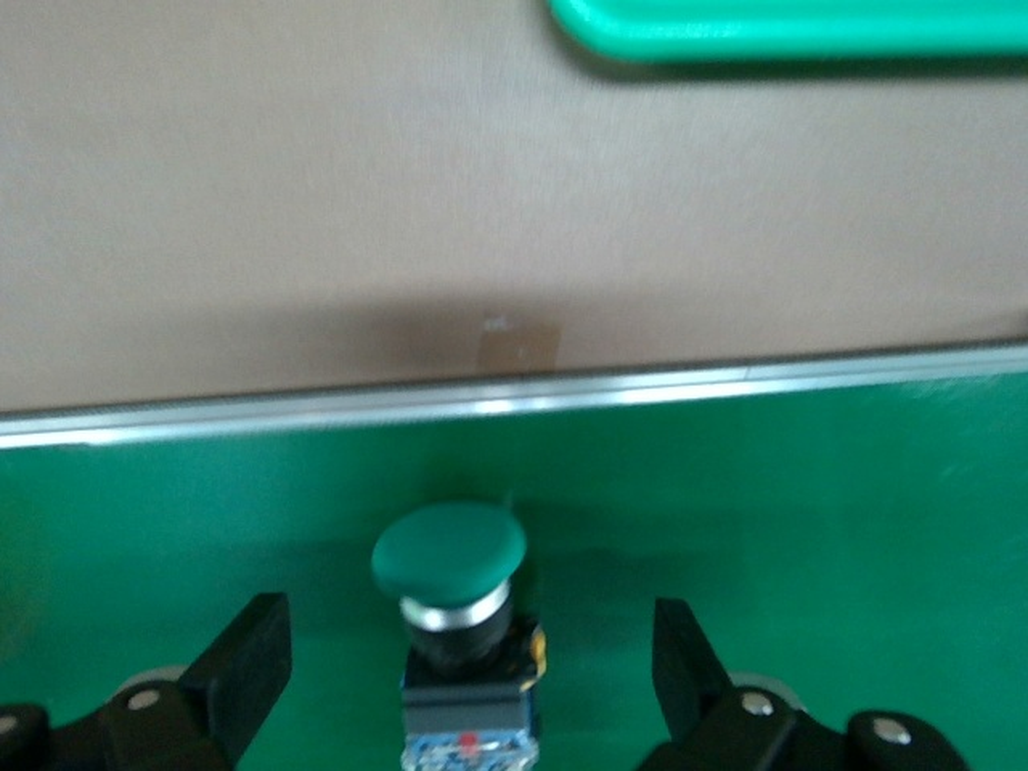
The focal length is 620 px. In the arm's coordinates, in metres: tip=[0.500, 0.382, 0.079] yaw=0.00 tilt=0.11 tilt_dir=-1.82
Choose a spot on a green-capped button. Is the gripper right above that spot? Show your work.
Green-capped button: at (450, 567)
Going straight down, the gripper lands at: (477, 614)
Error right in the image ≈ -0.007 m
Error up in the image ≈ 0.012 m
Image right, in the arm's axes = (cos(yaw), sin(yaw)) = (cos(0.00), sin(0.00)) = (1.000, 0.000)
Image up, in the arm's axes = (-sin(yaw), cos(yaw)) = (0.000, 1.000)
Move = error right × image right + error up × image up = -0.007 × (1.000, 0.000) + 0.012 × (0.000, 1.000) = (-0.007, 0.012) m
New position = tip + move = (0.500, 0.382) + (-0.007, 0.012) = (0.493, 0.394) m
Length of the move = √((-0.007)² + 0.012²) = 0.014 m
Lined up (within 0.02 m)? 0.014 < 0.02, so yes
